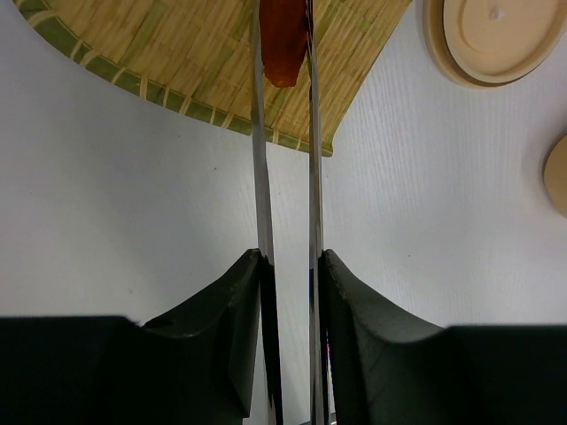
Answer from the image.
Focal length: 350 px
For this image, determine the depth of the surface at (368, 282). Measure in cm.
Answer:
32.3 centimeters.
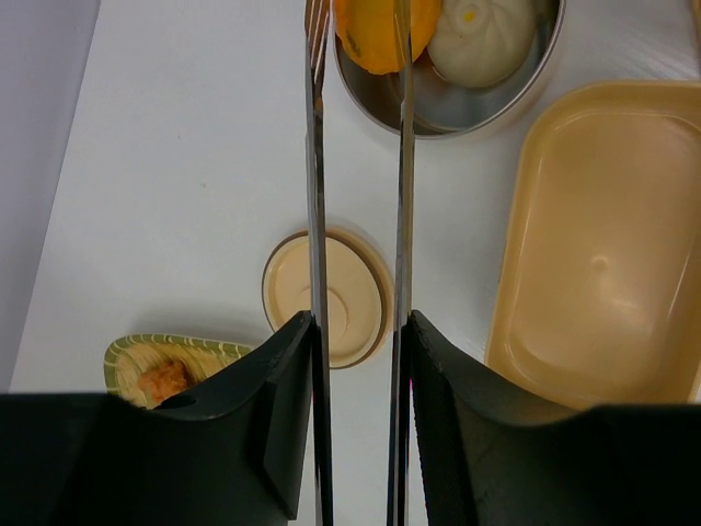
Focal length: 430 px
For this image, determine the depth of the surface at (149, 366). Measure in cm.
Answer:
44.2 centimeters.
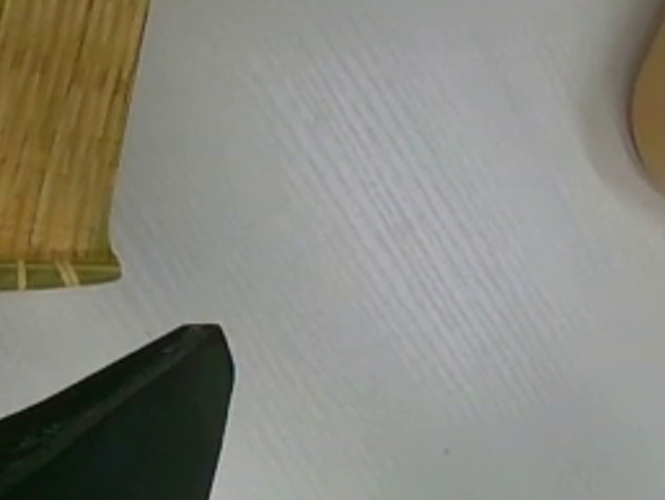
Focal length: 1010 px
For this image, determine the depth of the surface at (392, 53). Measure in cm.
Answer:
36.0 centimeters.
